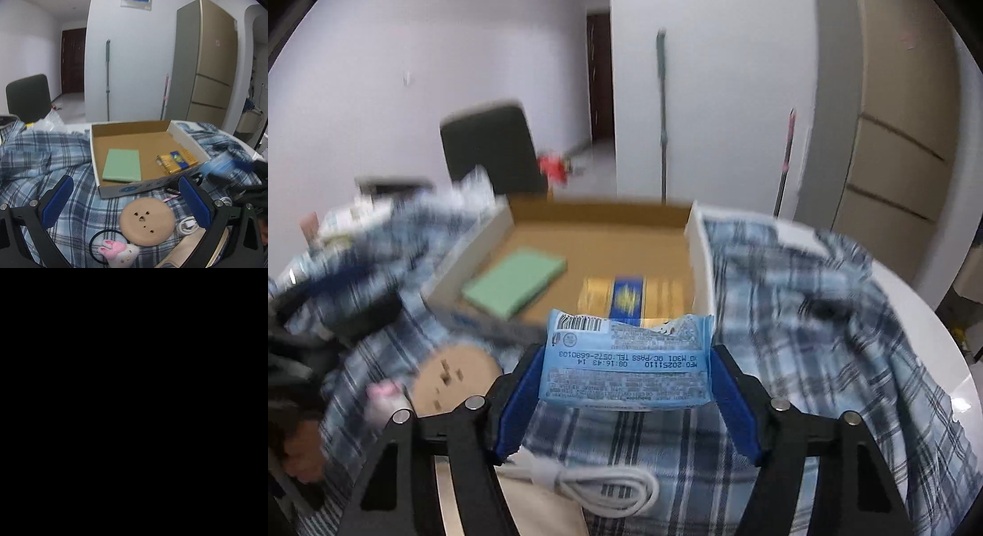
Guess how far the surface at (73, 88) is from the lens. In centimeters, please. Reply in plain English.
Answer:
The scene depth at the surface at (73, 88) is 345.3 cm.
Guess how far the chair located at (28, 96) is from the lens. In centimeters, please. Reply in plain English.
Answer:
The scene depth at the chair located at (28, 96) is 63.1 cm.
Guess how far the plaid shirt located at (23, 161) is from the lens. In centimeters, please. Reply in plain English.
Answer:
The scene depth at the plaid shirt located at (23, 161) is 17.2 cm.
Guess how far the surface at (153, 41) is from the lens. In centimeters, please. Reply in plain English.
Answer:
The scene depth at the surface at (153, 41) is 107.7 cm.
